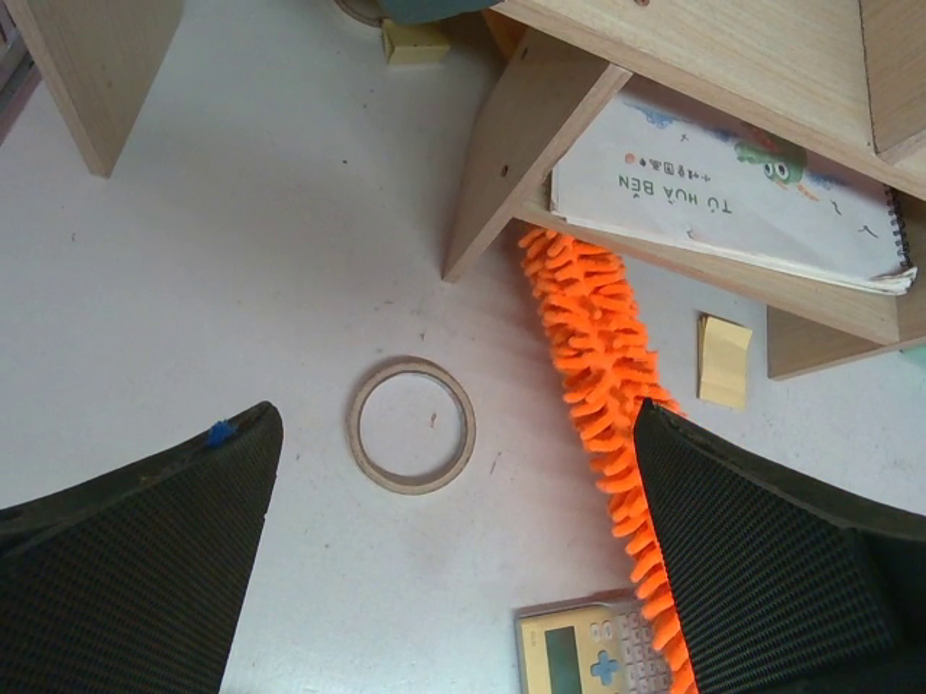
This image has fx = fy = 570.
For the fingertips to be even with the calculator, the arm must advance 7 mm.
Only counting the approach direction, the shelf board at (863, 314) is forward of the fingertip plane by 198 mm.
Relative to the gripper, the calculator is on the right.
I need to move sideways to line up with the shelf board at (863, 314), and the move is 294 mm to the right.
